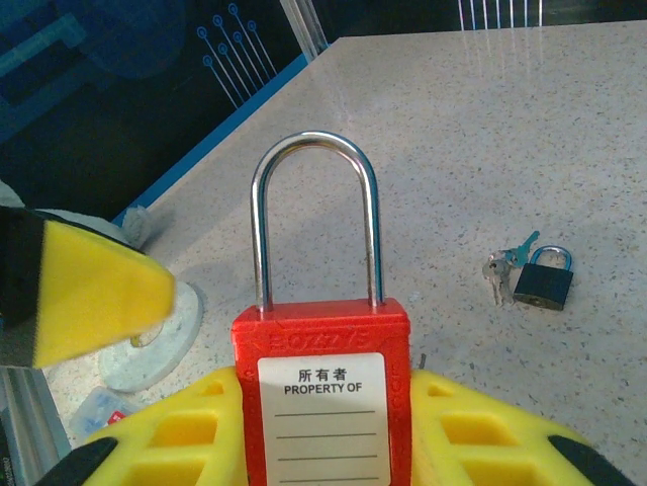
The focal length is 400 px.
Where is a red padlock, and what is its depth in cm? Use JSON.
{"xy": [325, 372], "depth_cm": 8.2}
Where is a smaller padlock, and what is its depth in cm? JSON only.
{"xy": [542, 288], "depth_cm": 27.0}
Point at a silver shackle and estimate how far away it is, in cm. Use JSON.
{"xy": [295, 142], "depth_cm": 9.0}
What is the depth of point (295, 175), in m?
0.50
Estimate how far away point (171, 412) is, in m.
0.07
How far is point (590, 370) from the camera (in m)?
0.24
